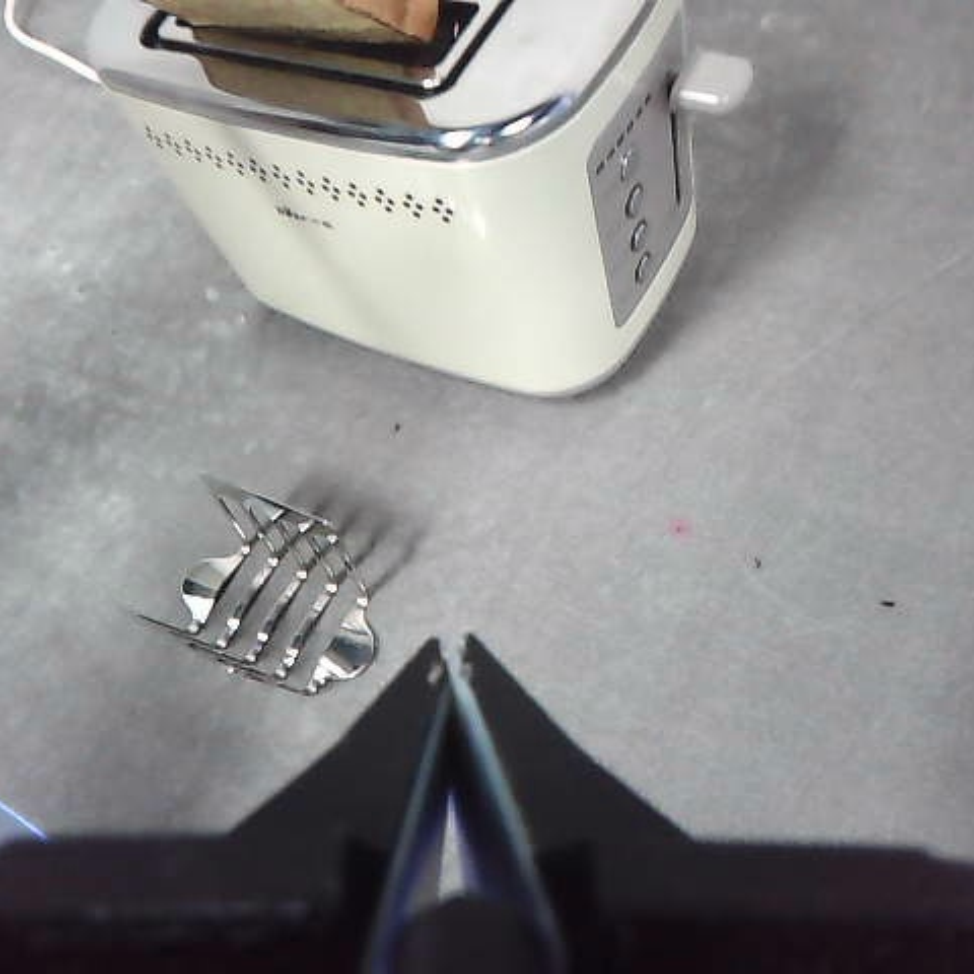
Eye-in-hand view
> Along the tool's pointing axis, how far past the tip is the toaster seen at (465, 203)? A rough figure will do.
About 10 inches.
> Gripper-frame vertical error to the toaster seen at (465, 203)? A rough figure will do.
2 inches up.
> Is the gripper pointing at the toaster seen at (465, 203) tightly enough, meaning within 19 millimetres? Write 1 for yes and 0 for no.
0
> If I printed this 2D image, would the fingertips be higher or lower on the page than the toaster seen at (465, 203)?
Lower.
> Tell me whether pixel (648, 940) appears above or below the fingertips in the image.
Below.
